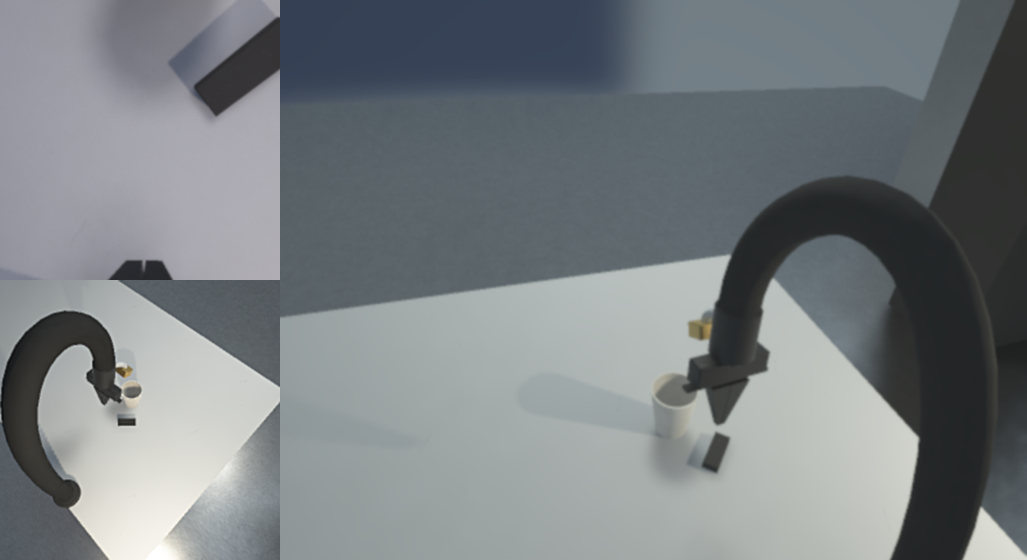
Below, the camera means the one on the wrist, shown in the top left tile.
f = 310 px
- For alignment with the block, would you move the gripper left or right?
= right
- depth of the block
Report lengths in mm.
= 212
